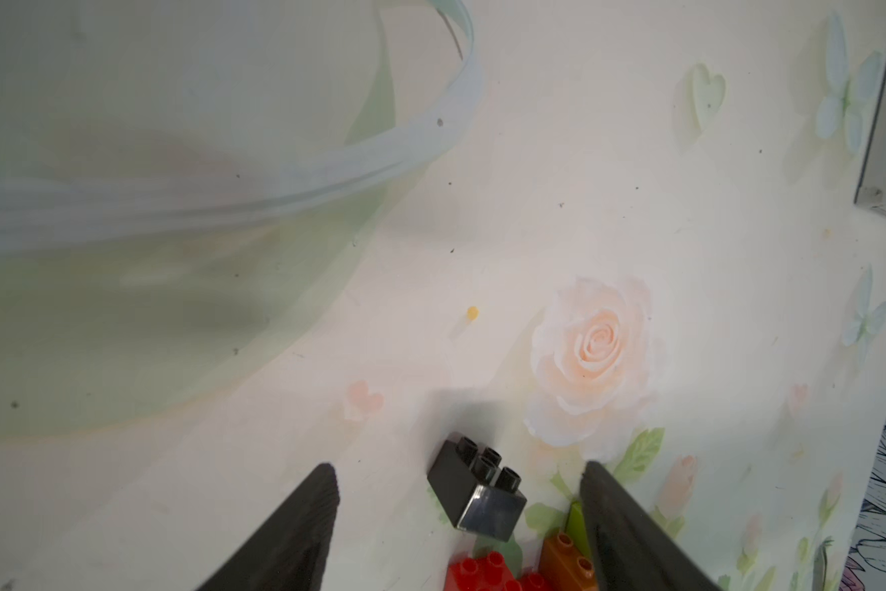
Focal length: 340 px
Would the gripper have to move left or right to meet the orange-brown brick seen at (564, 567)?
right
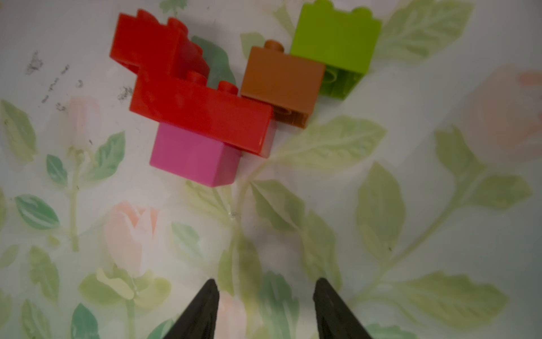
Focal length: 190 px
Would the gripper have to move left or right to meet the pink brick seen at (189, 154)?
left
